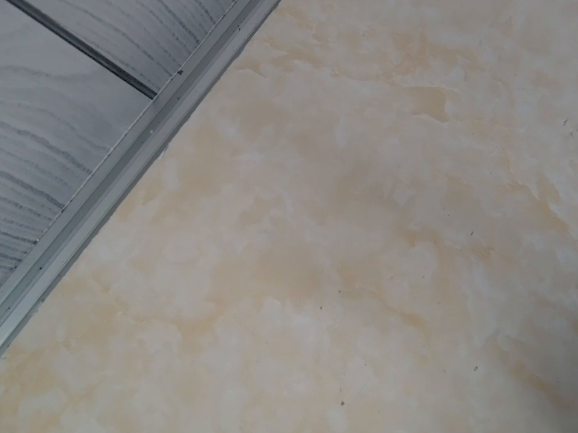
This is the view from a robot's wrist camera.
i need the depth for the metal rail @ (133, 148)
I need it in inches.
12.8 inches
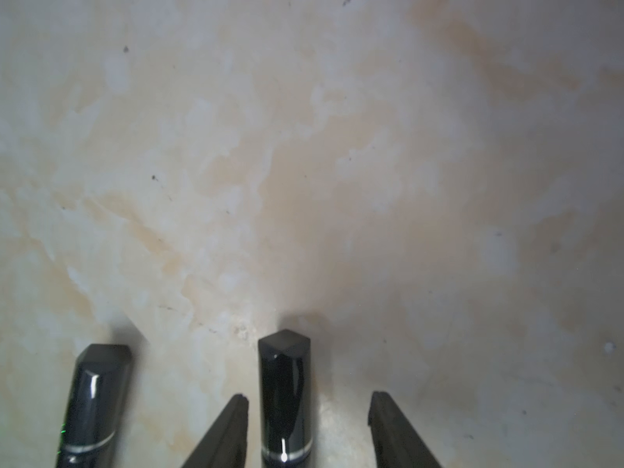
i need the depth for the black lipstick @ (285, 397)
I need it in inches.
3.6 inches
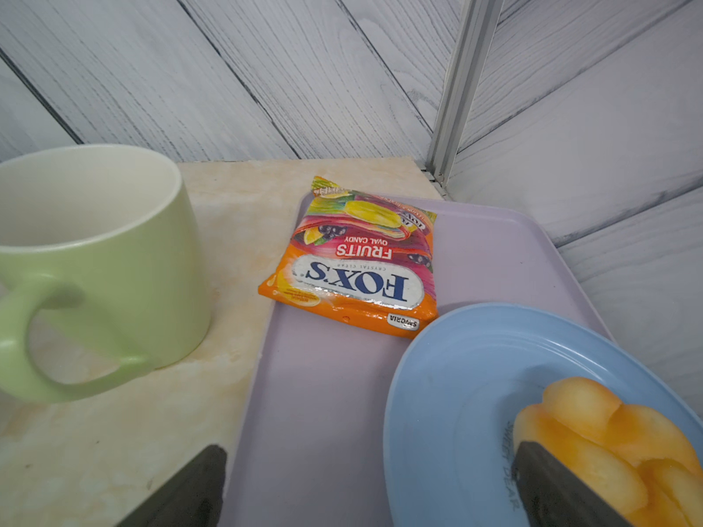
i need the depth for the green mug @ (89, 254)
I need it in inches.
4.7 inches
